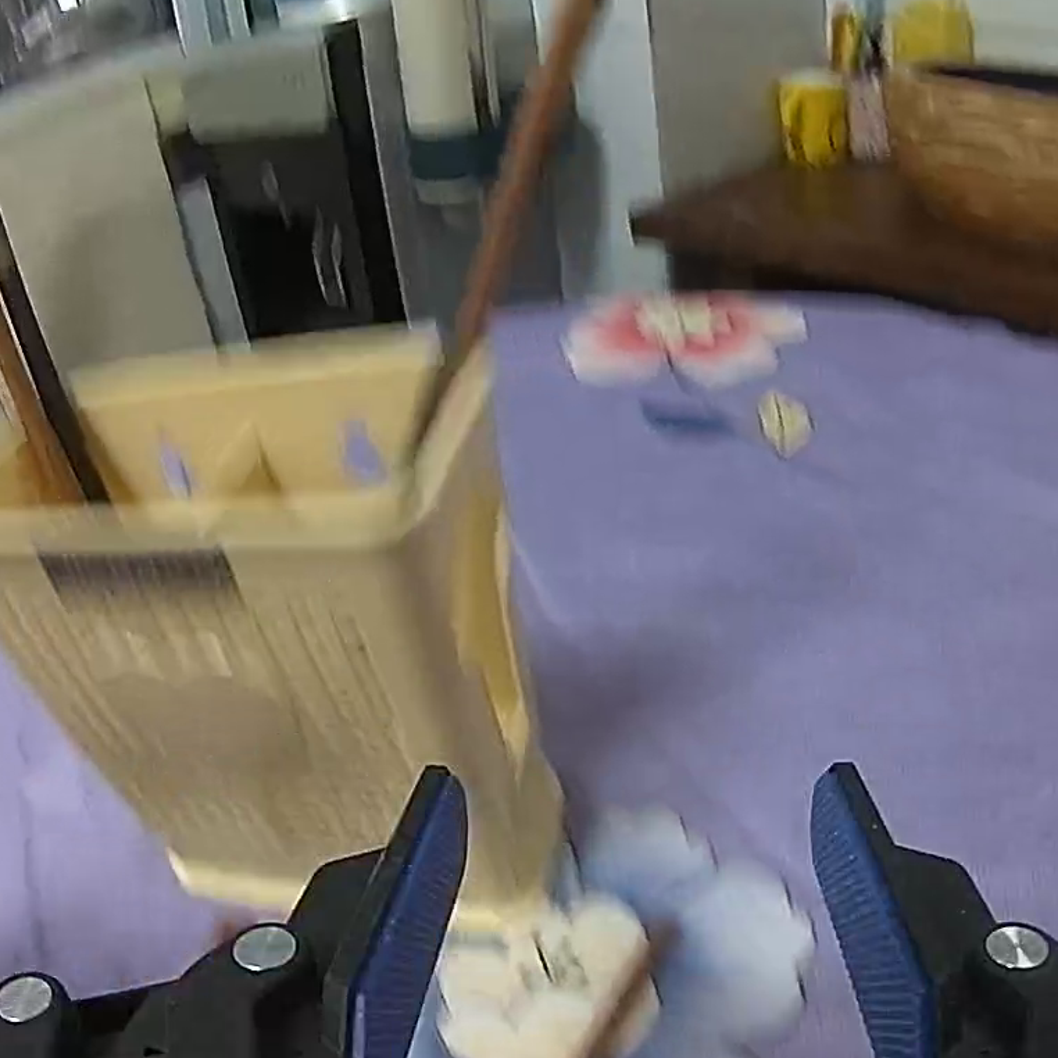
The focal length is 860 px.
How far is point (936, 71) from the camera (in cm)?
77.4
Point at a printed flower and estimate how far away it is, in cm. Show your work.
Location: (717, 339)
Endpoints: (565, 336), (797, 341)
Span in the image = sqrt((797 - 565)^2 + (341 - 336)^2) = 232 px
True span: about 15.0 cm
Distance = focal length * true span / span in the image = 860 * 15.0 / 232 = 55.6 cm
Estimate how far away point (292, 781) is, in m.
0.194
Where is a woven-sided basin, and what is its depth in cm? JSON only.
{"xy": [1055, 163], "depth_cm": 57.3}
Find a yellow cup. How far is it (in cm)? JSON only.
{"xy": [810, 100], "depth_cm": 91.6}
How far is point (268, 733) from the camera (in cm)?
18.0
